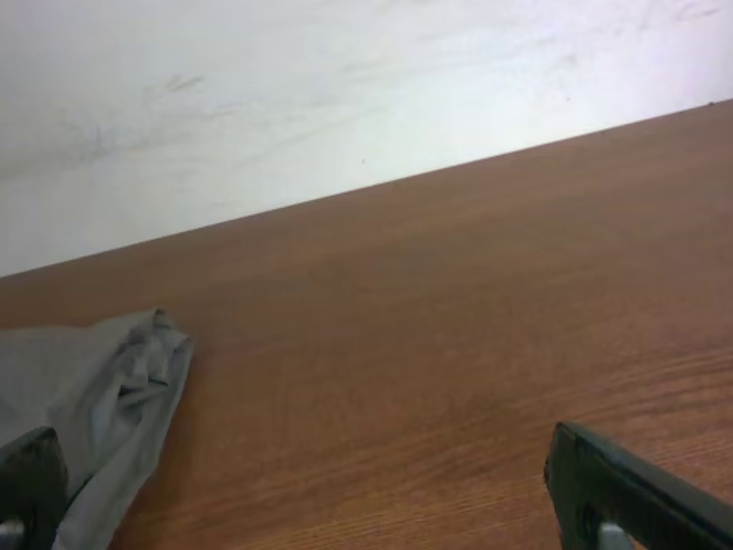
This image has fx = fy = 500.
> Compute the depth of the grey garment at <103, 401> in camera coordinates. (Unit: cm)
30.4 centimetres
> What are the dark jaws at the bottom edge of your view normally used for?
Gripping and holding objects
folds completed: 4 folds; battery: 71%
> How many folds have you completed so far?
4 folds
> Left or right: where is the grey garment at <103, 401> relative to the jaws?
left
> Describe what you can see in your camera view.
A crumpled grey cloth lies at the left of a brown wooden surface in front of a scuffed white wall, with two dark gripper fingers at the bottom corners.
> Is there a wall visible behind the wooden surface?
Yes, there is.
